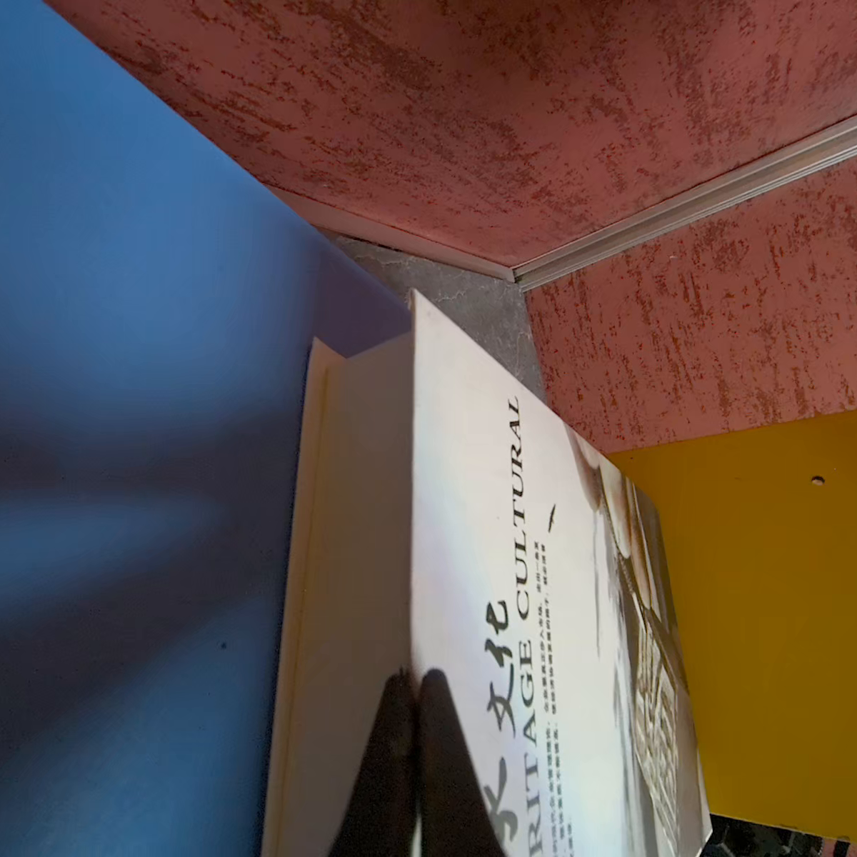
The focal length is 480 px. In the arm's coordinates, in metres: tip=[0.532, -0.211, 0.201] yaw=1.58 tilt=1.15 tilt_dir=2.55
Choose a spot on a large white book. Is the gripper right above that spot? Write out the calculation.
Large white book: pixel (476, 518)
Spot straight below the gripper: (337, 697)
Offset right in the picture ≈ 0.023 m
Offset up in the picture ≈ 0.037 m
Picture right, in the arm's axes = (cos(yaw), sin(yaw)) = (cos(1.58), sin(1.58)) = (-0.009, 1.000)
Picture up, in the arm's axes = (-sin(yaw), cos(yaw)) = (-1.000, -0.009)
Move = offset right · picture right + offset up · picture up = 0.023 · (-0.009, 1.000) + 0.037 · (-1.000, -0.009) = (-0.037, 0.023) m
Target = tip + move = (0.532, -0.211) + (-0.037, 0.023) = (0.495, -0.188) m
Length of the move = √((-0.037)² + 0.023²) = 0.044 m
Lined up (within 0.02 m)? 0.044 ≥ 0.02, so no
